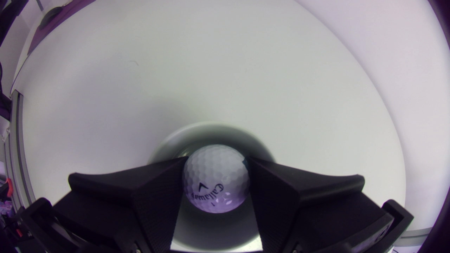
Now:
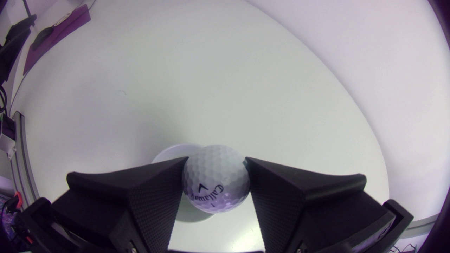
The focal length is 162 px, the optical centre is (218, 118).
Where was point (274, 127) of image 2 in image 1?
[312, 112]
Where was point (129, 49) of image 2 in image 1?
[144, 19]
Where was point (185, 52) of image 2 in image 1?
[210, 23]
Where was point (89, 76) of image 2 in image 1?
[96, 47]
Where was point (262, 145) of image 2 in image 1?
[301, 132]
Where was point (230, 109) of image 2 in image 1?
[265, 88]
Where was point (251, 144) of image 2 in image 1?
[290, 131]
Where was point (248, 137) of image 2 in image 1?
[287, 122]
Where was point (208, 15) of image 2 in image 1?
out of view
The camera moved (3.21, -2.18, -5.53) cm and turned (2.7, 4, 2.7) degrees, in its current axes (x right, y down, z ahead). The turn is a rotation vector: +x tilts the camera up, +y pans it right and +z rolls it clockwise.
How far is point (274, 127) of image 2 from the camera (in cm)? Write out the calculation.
Match in image 1: (312, 112)
Lens distortion: too large to triangulate
Estimated depth: about 30.4 cm
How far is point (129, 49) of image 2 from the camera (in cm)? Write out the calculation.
Match in image 1: (144, 19)
Lens distortion: too large to triangulate
Estimated depth: about 31.6 cm
